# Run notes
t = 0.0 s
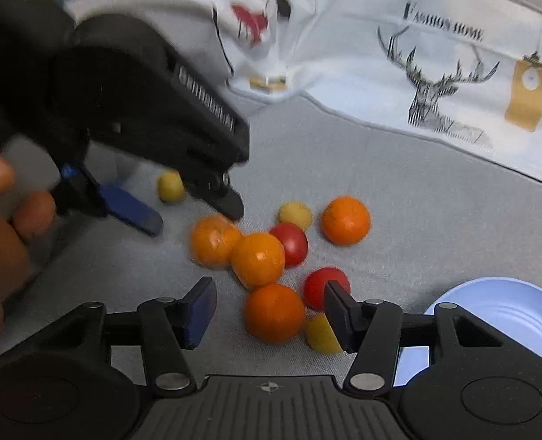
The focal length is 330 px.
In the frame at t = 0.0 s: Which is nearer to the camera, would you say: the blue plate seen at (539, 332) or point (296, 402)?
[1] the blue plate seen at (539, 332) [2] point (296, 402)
2
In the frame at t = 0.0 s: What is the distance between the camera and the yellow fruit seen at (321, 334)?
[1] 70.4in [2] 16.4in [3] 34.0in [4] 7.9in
4
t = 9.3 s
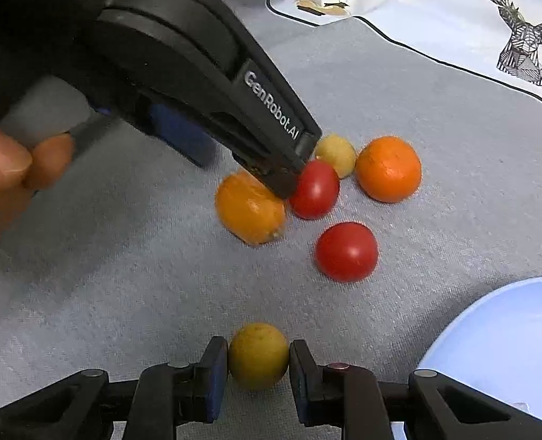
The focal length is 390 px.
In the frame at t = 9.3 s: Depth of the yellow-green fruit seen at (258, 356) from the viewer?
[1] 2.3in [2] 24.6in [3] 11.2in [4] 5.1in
4
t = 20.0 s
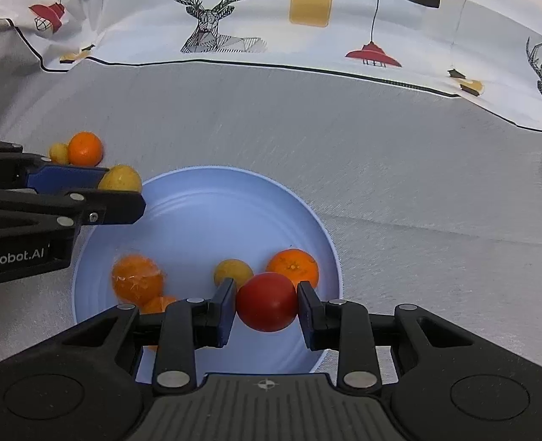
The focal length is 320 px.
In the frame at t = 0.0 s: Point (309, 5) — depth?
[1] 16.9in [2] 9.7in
1
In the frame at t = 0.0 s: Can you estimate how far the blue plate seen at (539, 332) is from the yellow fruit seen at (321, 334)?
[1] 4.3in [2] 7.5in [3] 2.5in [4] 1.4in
2
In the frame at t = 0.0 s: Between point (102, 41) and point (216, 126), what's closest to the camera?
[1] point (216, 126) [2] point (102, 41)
2
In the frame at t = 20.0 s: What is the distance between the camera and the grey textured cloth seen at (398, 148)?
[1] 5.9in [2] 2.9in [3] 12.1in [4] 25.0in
3
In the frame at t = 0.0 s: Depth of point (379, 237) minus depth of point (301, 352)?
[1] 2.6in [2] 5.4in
1
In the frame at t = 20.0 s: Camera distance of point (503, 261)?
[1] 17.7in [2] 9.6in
2
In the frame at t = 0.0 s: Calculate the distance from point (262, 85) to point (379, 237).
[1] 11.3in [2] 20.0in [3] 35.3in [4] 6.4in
1
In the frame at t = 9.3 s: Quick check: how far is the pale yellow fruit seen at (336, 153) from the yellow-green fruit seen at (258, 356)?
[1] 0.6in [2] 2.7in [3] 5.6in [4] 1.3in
3
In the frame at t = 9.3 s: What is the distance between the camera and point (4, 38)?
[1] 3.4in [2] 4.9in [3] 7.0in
1
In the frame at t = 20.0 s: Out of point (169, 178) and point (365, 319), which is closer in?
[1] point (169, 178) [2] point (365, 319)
2
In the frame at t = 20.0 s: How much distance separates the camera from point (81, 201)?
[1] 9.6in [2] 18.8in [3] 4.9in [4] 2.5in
3
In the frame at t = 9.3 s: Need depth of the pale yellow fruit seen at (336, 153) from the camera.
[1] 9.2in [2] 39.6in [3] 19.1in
1
